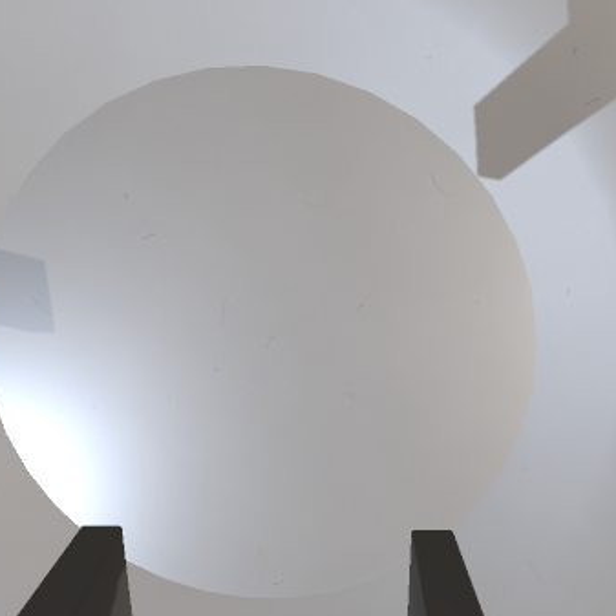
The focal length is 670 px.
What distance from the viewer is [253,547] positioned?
0.177 meters

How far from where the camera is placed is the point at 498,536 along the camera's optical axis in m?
0.169

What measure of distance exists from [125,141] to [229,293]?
0.135ft

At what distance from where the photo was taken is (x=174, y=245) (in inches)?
6.24

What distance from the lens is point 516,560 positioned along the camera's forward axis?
16.8 centimetres

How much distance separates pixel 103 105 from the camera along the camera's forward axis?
152 mm

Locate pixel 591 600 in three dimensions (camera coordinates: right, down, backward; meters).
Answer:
(0.070, 0.072, -0.160)

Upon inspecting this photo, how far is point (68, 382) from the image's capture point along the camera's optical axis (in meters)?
0.169

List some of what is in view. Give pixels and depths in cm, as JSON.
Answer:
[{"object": "plate", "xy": [289, 275], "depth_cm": 15.9}]

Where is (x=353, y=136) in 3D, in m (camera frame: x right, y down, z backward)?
(0.010, -0.038, -0.150)

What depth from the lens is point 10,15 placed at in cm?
14.1

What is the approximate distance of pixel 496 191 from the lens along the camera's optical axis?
15.1cm
